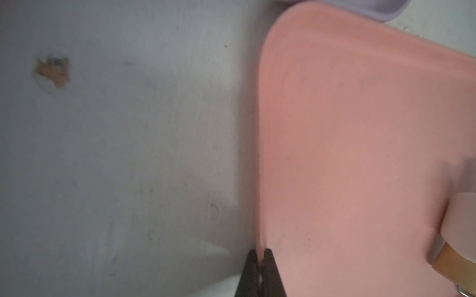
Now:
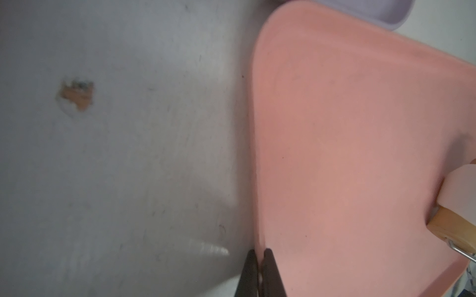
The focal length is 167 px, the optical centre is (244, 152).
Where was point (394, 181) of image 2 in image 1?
[401, 159]
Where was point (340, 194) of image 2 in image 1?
[338, 173]
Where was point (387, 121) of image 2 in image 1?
[390, 94]
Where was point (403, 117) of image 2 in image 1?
[409, 89]
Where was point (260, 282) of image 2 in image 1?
on the gripper
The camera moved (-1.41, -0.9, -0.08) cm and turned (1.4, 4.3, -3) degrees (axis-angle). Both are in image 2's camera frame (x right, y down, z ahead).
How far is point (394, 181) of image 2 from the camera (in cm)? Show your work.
Same point in image 1: (401, 159)
Lens distortion: small
With the camera's turn undone = (401, 159) rotated by (-1.4, -4.3, 3) degrees = (379, 170)
Shift in x = 379 - 394 = -15 px
Pixels from centre = 379 - 244 = 135 px
Depth = (focal length * move right - pixels from centre * move ahead) / shift = (167 * (-1.41) - 135 * (-0.08)) / (-15) = (-235.47 - (-10.8)) / (-15) = -224.67 / (-15) = 15.0 cm
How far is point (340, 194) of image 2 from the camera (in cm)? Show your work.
Same point in image 1: (338, 173)
Lens distortion: small
With the camera's turn undone = (338, 173) rotated by (-1.4, -4.3, 3) degrees = (321, 181)
Shift in x = 321 - 340 = -19 px
Pixels from centre = 321 - 244 = 77 px
Depth = (focal length * move right - pixels from centre * move ahead) / shift = (167 * (-1.41) - 77 * (-0.08)) / (-19) = (-235.47 - (-6.16)) / (-19) = -229.31 / (-19) = 12.1 cm
